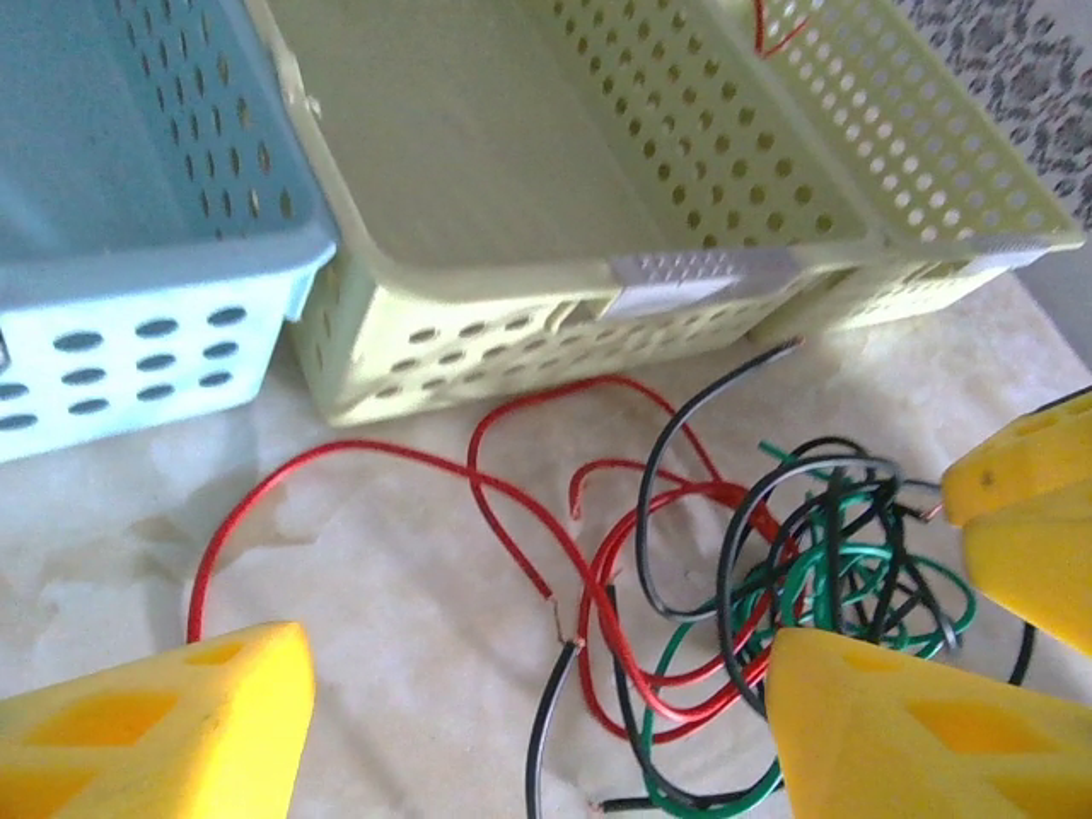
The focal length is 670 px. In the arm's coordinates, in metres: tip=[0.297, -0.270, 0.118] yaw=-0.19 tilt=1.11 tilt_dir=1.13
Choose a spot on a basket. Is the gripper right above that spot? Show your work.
Basket: pixel (168, 229)
Where the gripper would land: (355, 751)
Offset right in the image ≈ -0.086 m
Offset up in the image ≈ 0.145 m
Image right, in the arm's axes = (cos(yaw), sin(yaw)) = (cos(-0.19), sin(-0.19)) = (0.982, -0.189)
Image up, in the arm's axes = (-sin(yaw), cos(yaw)) = (0.189, 0.982)
Move = offset right * image right + offset up * image up = -0.086 * (0.982, -0.189) + 0.145 * (0.189, 0.982) = (-0.057, 0.159) m
Goal = tip + move = (0.297, -0.270) + (-0.057, 0.159) = (0.240, -0.111) m
Length of the move = sqrt((-0.057)^2 + 0.159^2) = 0.169 m
Lined up (within 0.02 m)? 0.169 >= 0.02, so no
